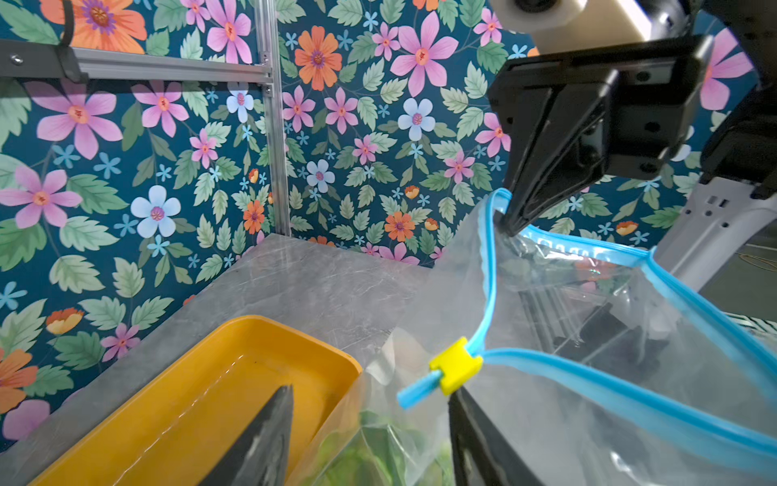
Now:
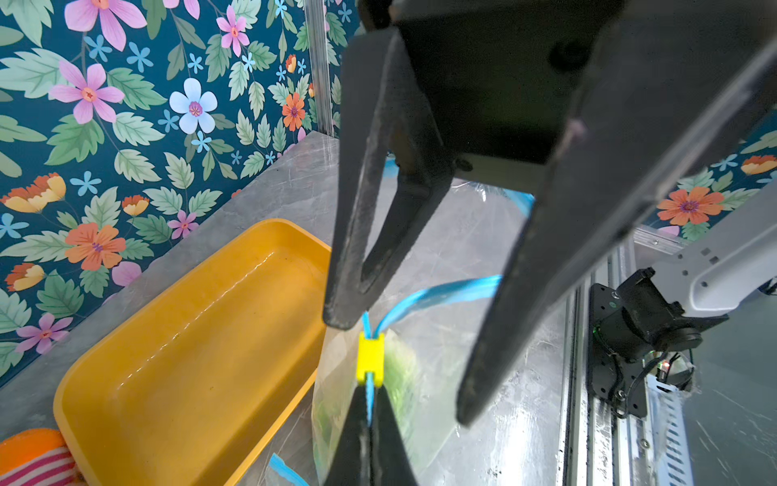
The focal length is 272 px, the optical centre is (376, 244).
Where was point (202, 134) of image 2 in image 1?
[160, 238]
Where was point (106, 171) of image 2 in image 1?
[37, 281]
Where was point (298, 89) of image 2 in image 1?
[259, 197]
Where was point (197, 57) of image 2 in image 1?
[166, 168]
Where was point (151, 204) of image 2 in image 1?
[84, 318]
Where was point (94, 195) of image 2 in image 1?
[11, 310]
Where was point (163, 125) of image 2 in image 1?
[119, 229]
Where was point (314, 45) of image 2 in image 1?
[274, 162]
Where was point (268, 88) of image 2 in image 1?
[232, 195]
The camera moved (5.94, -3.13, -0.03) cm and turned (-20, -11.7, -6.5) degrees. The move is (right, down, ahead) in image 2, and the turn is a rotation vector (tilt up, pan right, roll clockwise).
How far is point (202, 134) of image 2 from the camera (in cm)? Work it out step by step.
Same point in image 1: (160, 238)
Lens distortion: small
With the camera's turn undone = (160, 238) rotated by (20, 11.7, 6.5) degrees = (233, 124)
Parallax in x = 233 - 202 = 31 px
Pixels from centre = 233 - 376 = -143 px
Depth = (focal length * move right - pixels from centre * move ahead) / parallax = (272 * 5.94 - (-143) * (-0.03)) / 31 = (1615.68 - 4.29) / 31 = 1611.39 / 31 = 52.0 cm
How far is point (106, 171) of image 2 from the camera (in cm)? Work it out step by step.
Same point in image 1: (37, 281)
Lens distortion: small
With the camera's turn undone = (37, 281) rotated by (20, 11.7, 6.5) degrees = (146, 157)
Parallax in x = 146 - 106 = 40 px
Pixels from centre = 146 - 376 = -230 px
Depth = (focal length * move right - pixels from centre * move ahead) / parallax = (272 * 5.94 - (-230) * (-0.03)) / 40 = (1615.68 - 6.9) / 40 = 1608.78 / 40 = 40.2 cm
